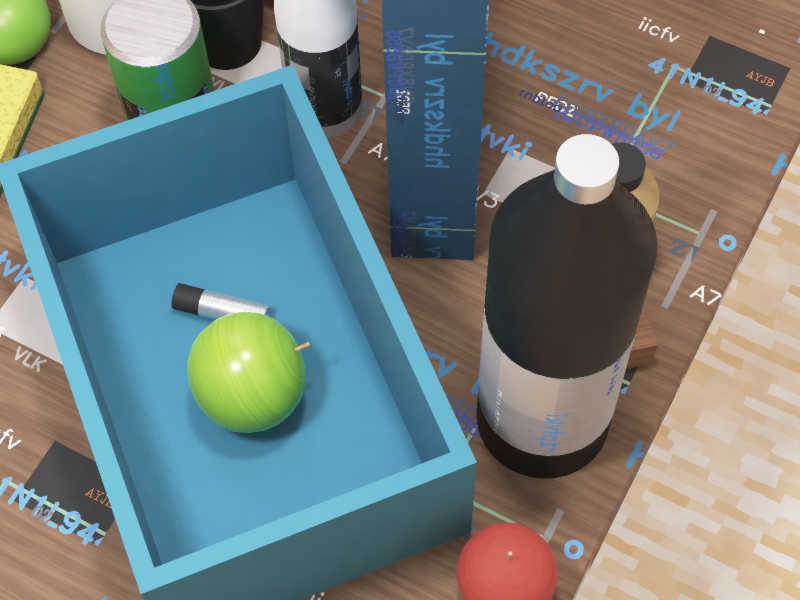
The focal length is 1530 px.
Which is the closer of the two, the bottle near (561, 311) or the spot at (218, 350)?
bottle near (561, 311)
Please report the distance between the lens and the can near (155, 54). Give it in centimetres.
100.1
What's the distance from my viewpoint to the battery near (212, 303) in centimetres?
103.0
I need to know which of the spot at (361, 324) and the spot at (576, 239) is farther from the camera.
spot at (361, 324)
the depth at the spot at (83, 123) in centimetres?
112.3
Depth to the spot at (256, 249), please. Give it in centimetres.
106.9
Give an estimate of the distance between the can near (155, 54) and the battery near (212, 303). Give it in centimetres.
16.9
